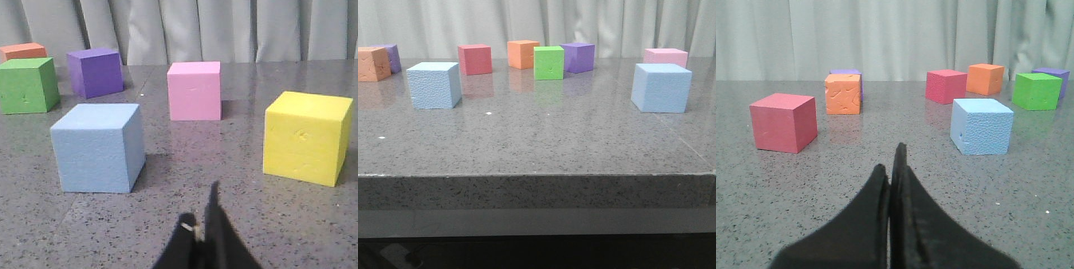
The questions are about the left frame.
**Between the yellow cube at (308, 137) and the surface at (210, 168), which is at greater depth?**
the surface at (210, 168)

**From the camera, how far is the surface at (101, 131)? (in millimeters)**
313 mm

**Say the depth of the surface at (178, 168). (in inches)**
14.5 in

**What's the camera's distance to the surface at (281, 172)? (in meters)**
0.340 m

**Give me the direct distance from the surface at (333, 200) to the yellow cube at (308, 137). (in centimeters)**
5.2 cm

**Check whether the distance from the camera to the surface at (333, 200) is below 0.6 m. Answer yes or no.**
yes

